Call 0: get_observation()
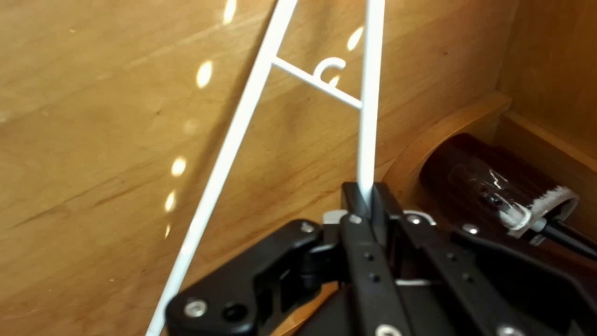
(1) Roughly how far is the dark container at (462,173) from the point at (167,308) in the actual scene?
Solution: 0.207 m
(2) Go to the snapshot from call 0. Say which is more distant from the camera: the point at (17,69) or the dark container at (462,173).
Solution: the dark container at (462,173)
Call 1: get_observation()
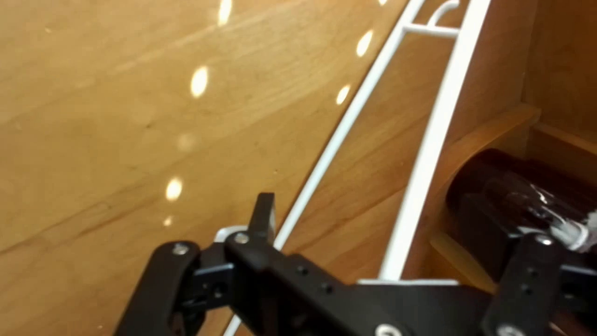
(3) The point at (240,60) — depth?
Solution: 0.153 m
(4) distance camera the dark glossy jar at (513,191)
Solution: 0.198 m
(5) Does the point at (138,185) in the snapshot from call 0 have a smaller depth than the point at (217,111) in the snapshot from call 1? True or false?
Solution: false
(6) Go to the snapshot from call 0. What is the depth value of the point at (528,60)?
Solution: 0.260 m
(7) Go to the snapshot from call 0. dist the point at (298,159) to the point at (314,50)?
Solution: 0.076 m
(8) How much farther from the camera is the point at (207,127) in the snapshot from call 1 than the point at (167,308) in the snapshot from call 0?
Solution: 0.080 m
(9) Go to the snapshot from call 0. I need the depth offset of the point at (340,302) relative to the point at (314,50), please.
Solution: -0.098 m
